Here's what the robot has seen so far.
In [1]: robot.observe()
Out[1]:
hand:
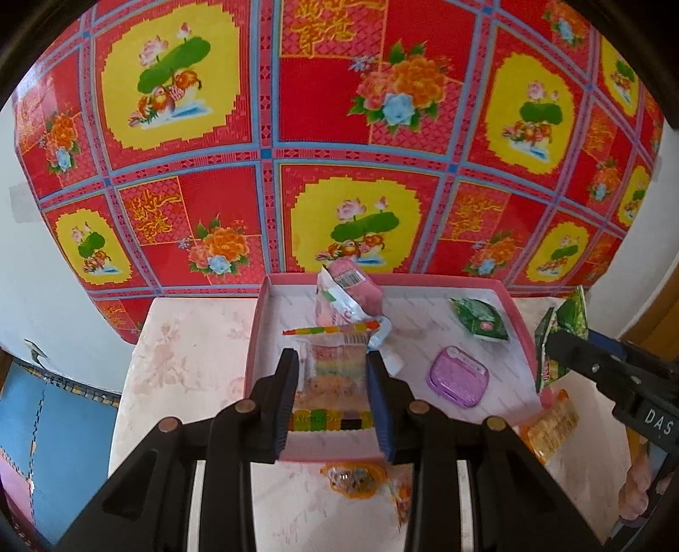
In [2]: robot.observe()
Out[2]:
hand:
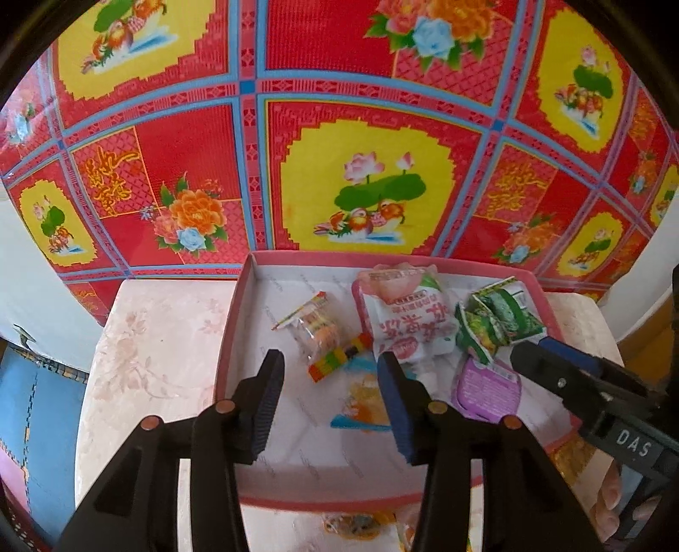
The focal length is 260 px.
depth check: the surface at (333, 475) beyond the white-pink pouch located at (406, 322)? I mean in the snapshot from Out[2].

No.

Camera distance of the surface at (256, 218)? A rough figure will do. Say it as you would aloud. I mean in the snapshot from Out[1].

Eight inches.

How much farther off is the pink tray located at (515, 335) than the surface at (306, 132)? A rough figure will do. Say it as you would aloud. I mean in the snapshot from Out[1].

Three inches.

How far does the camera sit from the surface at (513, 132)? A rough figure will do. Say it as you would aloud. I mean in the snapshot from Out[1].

Six inches.

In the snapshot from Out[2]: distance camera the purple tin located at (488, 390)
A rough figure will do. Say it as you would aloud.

Six inches.

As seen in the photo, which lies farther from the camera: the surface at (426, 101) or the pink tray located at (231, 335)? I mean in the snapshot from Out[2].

The pink tray located at (231, 335).

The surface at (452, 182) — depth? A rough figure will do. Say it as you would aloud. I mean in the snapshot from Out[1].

Seven inches.

